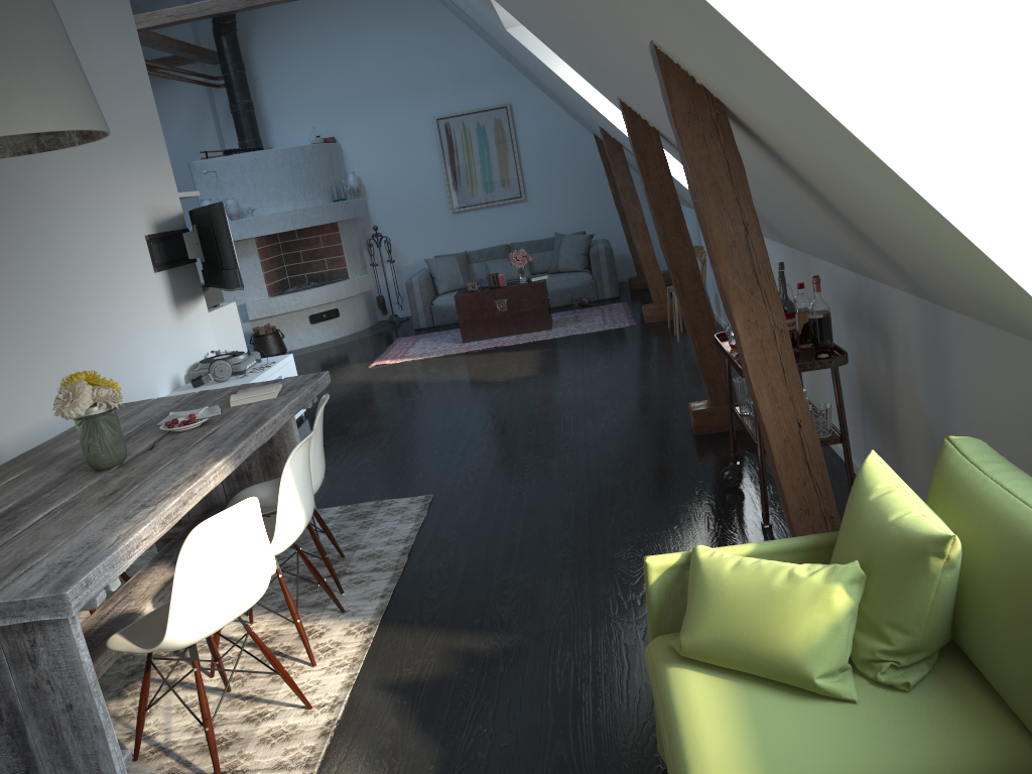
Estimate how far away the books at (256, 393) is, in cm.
411.3
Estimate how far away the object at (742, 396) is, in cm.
386.6
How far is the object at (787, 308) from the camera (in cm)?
345.8
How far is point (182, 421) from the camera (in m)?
3.71
